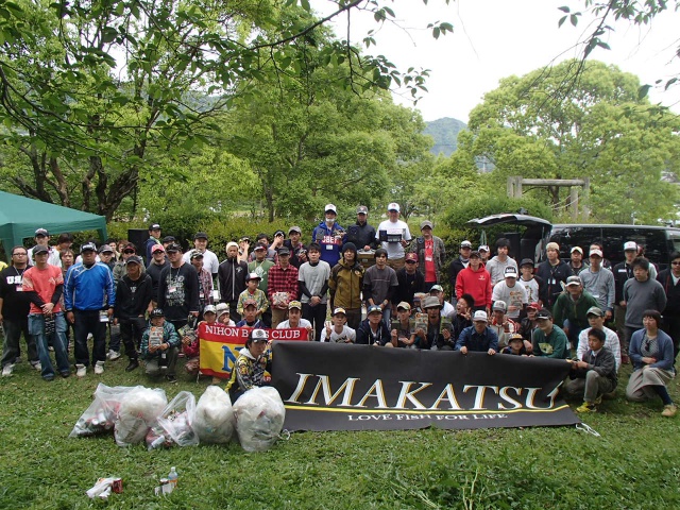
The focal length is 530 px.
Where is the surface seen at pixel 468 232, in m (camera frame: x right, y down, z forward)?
(3.08, -0.55, 12.85)

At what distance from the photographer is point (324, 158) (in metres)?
19.9

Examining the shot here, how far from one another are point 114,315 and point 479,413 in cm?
549

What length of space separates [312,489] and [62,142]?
12.2ft

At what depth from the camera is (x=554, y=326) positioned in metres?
6.82

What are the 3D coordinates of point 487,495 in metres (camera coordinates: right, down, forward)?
(1.13, 1.84, 4.09)

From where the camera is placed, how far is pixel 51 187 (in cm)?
2164

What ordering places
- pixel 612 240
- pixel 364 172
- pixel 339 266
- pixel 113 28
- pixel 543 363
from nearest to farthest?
pixel 113 28, pixel 543 363, pixel 339 266, pixel 612 240, pixel 364 172

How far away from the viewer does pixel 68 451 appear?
510cm

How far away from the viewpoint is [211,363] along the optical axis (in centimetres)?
725

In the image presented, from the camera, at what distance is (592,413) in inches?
242

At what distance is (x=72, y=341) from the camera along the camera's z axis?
9.41 metres

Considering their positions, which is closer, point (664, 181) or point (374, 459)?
point (374, 459)

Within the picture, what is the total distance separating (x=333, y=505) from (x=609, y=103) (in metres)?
23.4

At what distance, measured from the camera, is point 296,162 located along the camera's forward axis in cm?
2028

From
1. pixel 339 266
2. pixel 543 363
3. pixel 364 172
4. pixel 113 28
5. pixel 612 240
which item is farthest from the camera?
pixel 364 172

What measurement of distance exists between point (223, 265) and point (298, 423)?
11.4 ft

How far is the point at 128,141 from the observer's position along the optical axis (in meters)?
4.98

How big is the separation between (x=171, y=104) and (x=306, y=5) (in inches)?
58.6

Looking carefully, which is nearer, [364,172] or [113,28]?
[113,28]

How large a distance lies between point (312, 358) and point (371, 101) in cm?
1473

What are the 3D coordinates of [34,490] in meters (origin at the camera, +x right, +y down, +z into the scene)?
(-2.46, 1.90, 4.30)

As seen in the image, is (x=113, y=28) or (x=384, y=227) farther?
(x=384, y=227)
